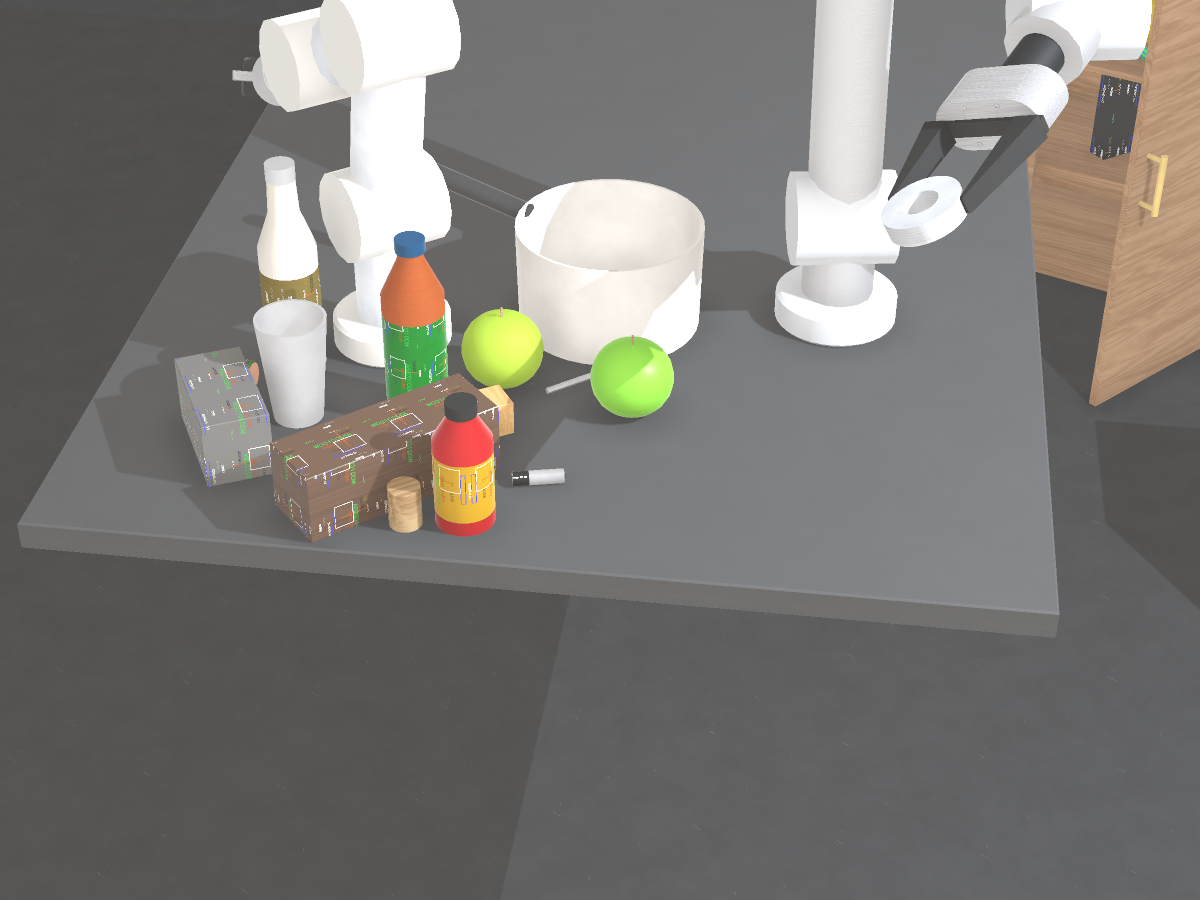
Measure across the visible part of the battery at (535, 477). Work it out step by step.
Actual size ≈ 5.1 cm
Endpoints: (512, 479), (565, 475)
Apparent size = √((565 - 512)² + (479 - 475)²) = 53 px
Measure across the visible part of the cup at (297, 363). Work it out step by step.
Actual size ≈ 6.0 cm
Endpoints: (262, 363), (324, 363)
Apparent size = 324 - 262 = 62 px
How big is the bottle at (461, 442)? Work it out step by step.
Actual size ≈ 13.9 cm
Endpoints: (460, 392), (465, 535)
Apparent size = √((465 - 460)² + (535 - 392)²) = 143 px
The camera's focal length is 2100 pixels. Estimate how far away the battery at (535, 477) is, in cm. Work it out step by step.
Depth = focal length · actual size / apparent size = 2100 · 5.1 / 53 = 202.1 cm
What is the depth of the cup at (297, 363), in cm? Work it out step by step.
Depth = focal length · actual size / apparent size = 2100 · 6.0 / 62 = 203.2 cm
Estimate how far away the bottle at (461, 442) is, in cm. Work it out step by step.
Depth = focal length · actual size / apparent size = 2100 · 13.9 / 143 = 204.1 cm
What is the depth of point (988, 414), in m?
2.122
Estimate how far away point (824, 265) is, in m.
2.201
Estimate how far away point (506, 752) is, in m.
2.869
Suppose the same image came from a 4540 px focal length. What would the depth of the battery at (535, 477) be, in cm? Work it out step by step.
Depth = focal length · actual size / apparent size = 4540 · 5.1 / 53 = 436.9 cm
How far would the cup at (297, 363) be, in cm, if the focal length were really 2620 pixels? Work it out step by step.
Depth = focal length · actual size / apparent size = 2620 · 6.0 / 62 = 253.5 cm
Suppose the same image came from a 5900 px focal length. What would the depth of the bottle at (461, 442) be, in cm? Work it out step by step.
Depth = focal length · actual size / apparent size = 5900 · 13.9 / 143 = 573.5 cm
